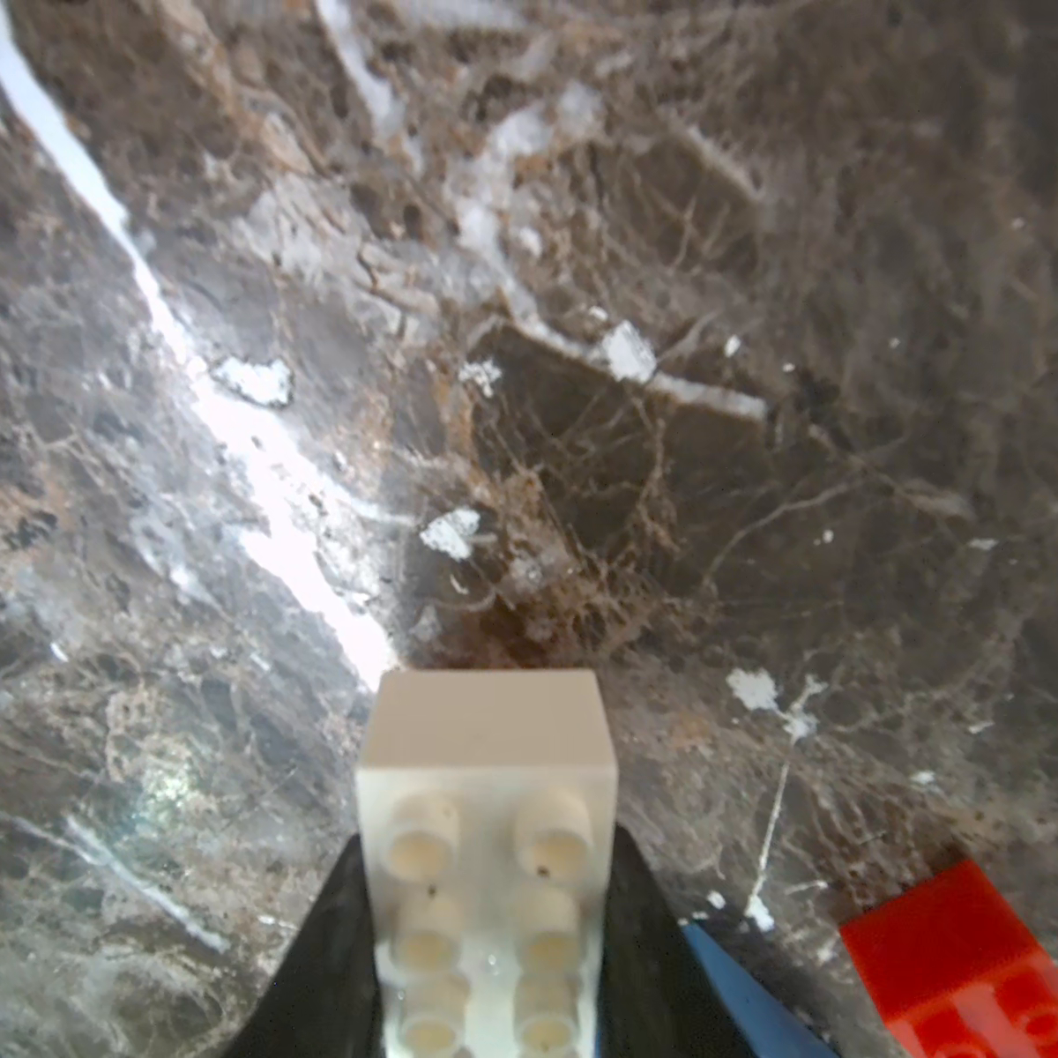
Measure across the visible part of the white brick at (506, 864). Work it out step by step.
Real size ≈ 3.1 cm
Edges: (367, 864), (609, 864)
Size in pixels = 609 - 367 = 242 px
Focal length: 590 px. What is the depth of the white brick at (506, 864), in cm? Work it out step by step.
Depth = focal length · real size / size in pixels = 590 · 3.1 / 242 = 7.6 cm
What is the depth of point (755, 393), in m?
0.094
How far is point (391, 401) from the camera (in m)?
0.096
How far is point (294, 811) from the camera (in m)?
0.126
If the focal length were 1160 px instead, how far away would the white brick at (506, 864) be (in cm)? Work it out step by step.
Depth = focal length · real size / size in pixels = 1160 · 3.1 / 242 = 14.9 cm
